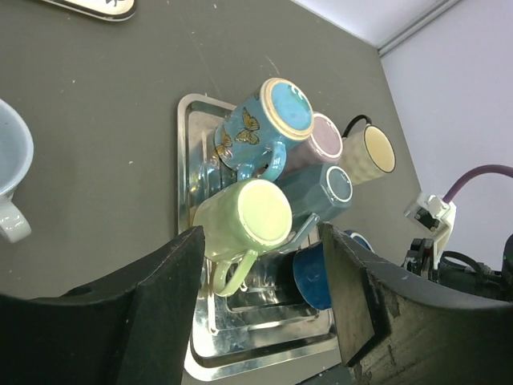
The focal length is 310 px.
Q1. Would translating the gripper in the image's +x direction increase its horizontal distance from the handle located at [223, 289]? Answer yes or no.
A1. yes

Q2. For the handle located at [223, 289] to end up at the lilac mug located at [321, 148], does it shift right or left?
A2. right

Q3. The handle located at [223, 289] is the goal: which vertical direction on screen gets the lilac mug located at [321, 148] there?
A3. down

